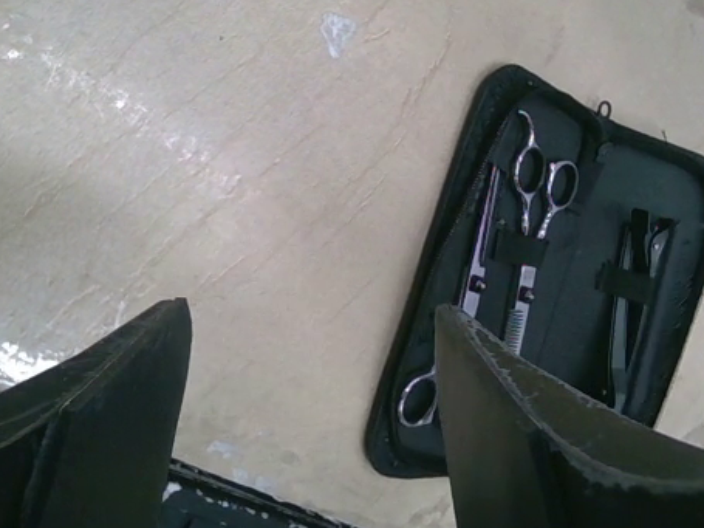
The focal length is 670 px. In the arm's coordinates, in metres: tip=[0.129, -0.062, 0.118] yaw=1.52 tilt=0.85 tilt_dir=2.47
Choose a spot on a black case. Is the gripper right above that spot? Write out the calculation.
Black case: at (641, 174)
Going straight down, the gripper lands at: (144, 227)
Gap right in the picture ≈ 0.284 m
Gap up in the picture ≈ 0.003 m
Picture right, in the arm's axes = (cos(yaw), sin(yaw)) = (cos(1.52), sin(1.52)) = (0.051, 0.999)
Picture up, in the arm's axes = (-sin(yaw), cos(yaw)) = (-0.999, 0.051)
Move = gap right × picture right + gap up × picture up = 0.284 × (0.051, 0.999) + 0.003 × (-0.999, 0.051) = (0.011, 0.284) m
Goal = tip + move = (0.129, -0.062) + (0.011, 0.284) = (0.140, 0.222) m
Distance to move = √(0.011² + 0.284²) = 0.284 m
Lined up (within 0.02 m)? 0.284 ≥ 0.02, so no
